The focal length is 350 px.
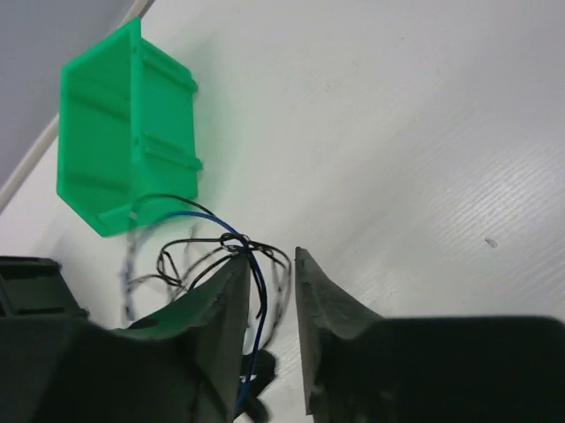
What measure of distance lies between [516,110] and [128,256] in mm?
379

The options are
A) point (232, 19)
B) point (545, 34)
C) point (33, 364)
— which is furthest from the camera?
point (232, 19)

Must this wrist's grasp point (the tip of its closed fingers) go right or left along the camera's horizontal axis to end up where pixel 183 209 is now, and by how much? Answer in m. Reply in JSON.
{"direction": "left", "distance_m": 0.086}

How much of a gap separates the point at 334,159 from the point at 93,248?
0.318 m

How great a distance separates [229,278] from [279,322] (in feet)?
0.614

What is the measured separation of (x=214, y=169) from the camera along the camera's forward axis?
340 millimetres

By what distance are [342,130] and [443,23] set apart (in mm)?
104

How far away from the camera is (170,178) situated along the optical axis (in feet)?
1.017

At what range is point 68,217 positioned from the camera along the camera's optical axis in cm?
45.7

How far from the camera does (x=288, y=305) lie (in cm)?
28.1

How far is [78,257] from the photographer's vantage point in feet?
1.420

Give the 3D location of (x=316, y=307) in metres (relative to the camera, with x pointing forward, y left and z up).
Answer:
(0.086, -0.008, -0.023)

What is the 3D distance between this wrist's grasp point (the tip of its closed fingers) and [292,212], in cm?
14.3

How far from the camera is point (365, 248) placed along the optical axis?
25.6 centimetres

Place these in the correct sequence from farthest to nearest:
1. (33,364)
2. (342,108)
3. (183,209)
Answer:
1. (183,209)
2. (342,108)
3. (33,364)

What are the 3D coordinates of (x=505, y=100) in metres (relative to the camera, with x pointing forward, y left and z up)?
(0.224, -0.143, 0.074)

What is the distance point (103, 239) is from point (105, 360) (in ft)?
1.386

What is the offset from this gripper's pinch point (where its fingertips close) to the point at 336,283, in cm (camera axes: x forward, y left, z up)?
(11.4, -4.5, -3.3)

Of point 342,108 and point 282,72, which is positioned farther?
point 282,72

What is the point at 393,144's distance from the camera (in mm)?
257

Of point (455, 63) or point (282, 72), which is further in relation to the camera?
point (282, 72)

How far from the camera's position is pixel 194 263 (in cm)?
33.6

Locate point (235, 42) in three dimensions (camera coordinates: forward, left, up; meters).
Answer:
(0.351, 0.050, 0.174)

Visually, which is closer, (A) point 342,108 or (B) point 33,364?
(B) point 33,364

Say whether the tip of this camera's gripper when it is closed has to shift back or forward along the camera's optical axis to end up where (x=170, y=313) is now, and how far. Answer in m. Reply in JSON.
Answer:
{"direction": "back", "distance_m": 0.067}

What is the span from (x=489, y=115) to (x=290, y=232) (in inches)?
6.47

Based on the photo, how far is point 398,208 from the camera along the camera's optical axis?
24.8cm
